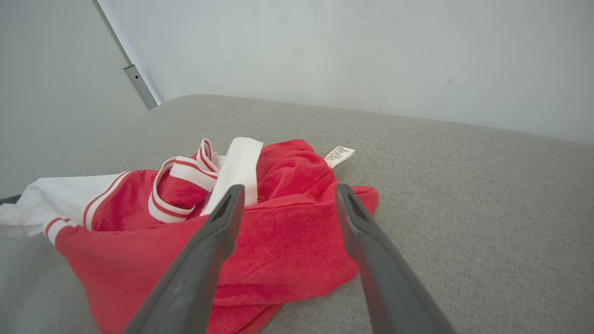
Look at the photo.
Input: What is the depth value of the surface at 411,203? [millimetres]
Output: It's about 203 mm away.
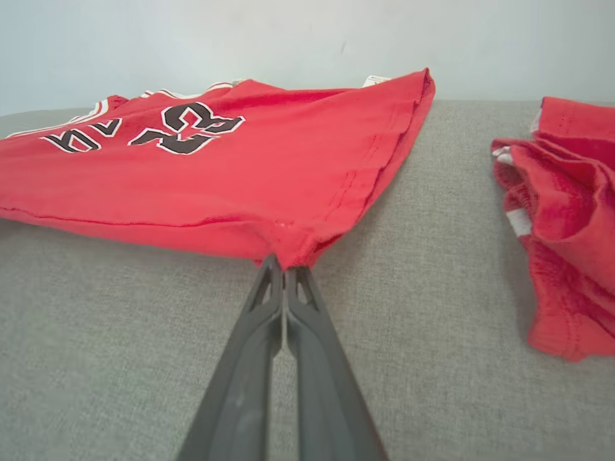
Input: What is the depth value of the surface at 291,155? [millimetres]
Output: It's about 221 mm away.
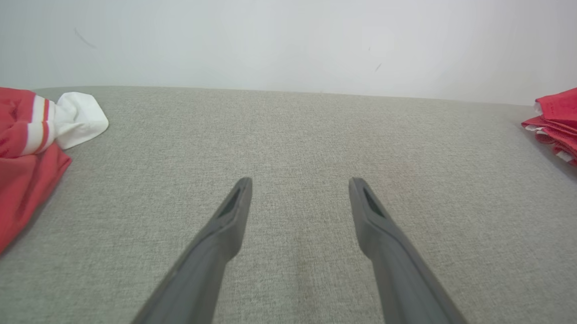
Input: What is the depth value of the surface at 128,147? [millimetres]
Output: It's about 218 mm away.
